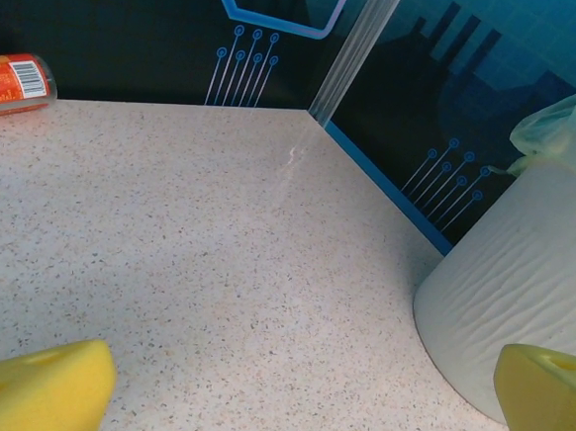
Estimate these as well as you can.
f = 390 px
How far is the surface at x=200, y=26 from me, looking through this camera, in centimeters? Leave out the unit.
56.2

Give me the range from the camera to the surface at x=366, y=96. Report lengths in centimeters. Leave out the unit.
77.9

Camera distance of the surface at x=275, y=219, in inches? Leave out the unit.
20.3

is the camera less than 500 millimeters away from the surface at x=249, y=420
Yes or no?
Yes

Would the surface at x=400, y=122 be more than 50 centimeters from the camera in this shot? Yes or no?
Yes

